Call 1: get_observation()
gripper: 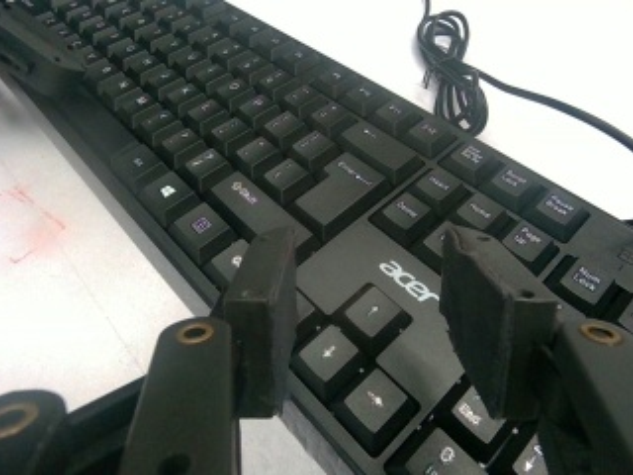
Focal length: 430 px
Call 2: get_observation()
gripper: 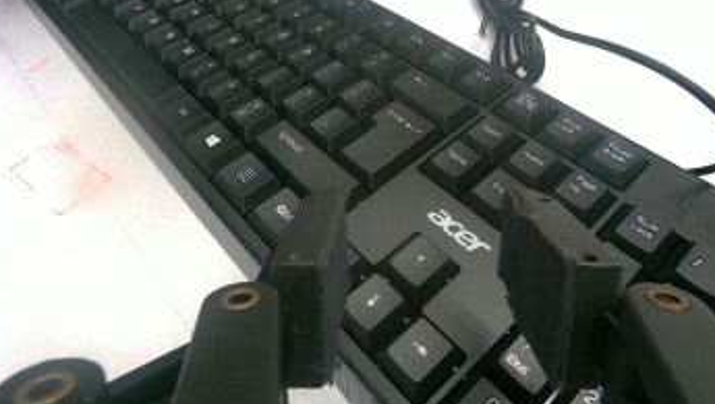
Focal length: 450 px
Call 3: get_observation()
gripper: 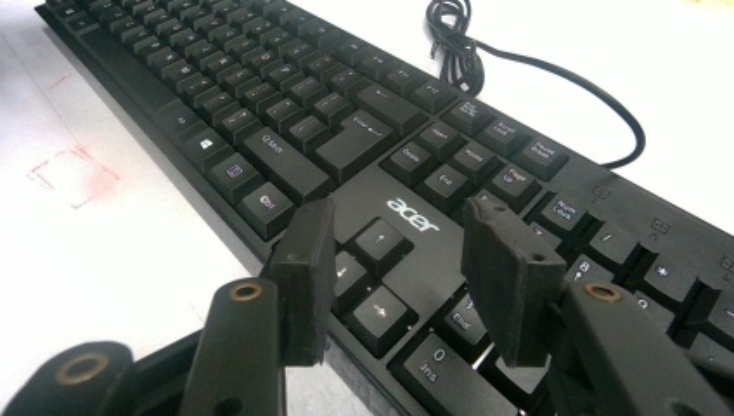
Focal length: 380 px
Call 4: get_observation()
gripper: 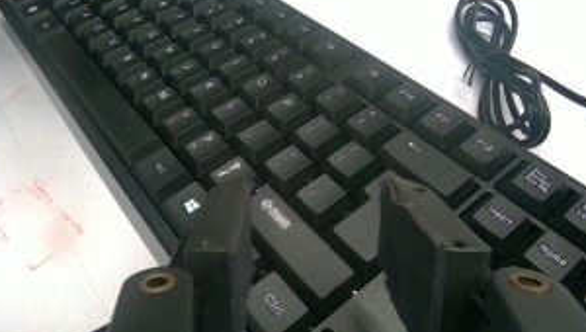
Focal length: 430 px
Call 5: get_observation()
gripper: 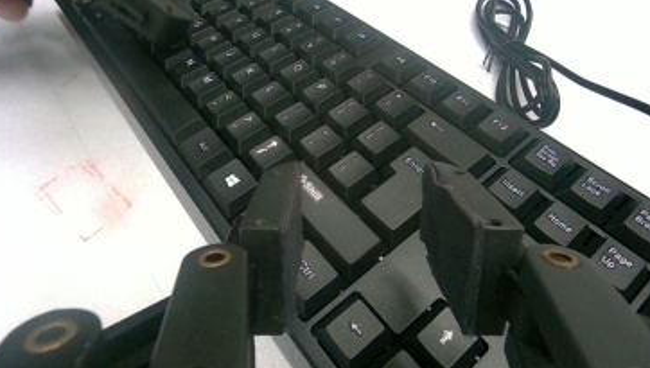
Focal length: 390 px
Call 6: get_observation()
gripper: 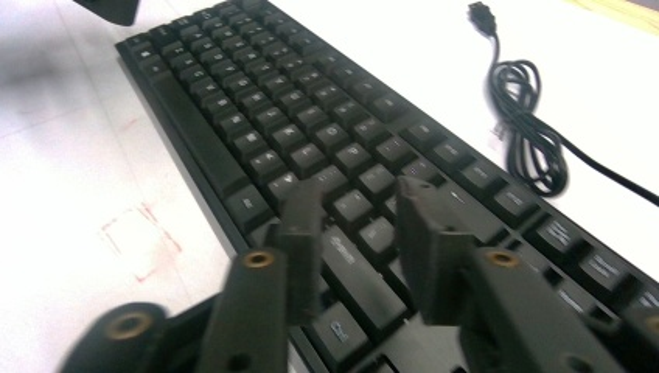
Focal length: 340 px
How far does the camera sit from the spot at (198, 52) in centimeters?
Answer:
24.1 cm
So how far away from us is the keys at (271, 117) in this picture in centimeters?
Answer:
19.4 cm
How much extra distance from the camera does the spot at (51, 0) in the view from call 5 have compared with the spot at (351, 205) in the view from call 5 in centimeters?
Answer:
13.5 cm
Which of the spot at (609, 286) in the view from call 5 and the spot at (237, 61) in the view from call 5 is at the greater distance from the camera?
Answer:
The spot at (237, 61) in the view from call 5
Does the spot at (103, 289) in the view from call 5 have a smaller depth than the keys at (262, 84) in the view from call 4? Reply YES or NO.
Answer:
YES
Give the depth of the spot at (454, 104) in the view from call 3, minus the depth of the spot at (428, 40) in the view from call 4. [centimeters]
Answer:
-6.6 cm
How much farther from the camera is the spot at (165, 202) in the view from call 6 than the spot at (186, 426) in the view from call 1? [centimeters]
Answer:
13.4 cm
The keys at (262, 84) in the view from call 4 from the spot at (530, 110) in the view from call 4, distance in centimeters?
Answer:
11.2 cm
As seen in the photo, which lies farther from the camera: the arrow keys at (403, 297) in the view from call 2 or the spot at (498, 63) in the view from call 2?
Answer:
The spot at (498, 63) in the view from call 2
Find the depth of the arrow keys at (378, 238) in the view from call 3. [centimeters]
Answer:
13.8 cm
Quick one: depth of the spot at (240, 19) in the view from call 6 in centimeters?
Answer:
26.6 cm
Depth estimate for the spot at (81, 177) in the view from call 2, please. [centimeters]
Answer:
19.7 cm
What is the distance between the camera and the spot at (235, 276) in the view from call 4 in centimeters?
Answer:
7.3 cm
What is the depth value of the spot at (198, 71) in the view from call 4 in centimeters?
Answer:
20.0 cm
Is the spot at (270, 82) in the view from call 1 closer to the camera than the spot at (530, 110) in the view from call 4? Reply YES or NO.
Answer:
NO
